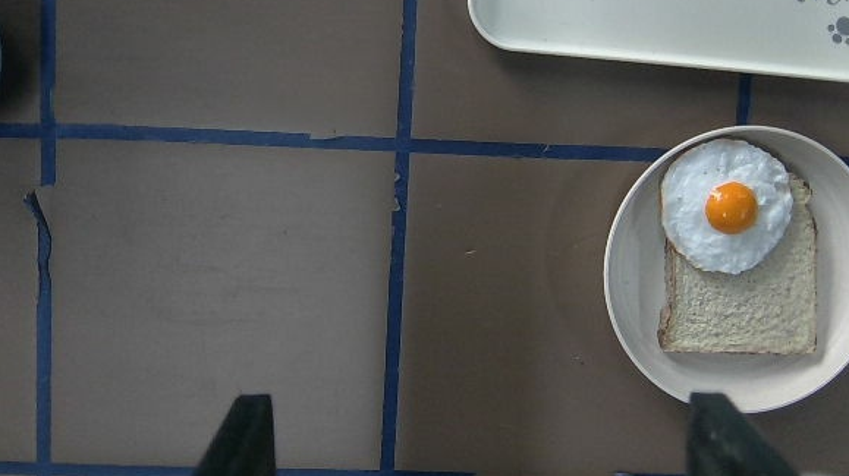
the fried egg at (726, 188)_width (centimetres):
9
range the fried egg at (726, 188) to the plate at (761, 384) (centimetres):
15
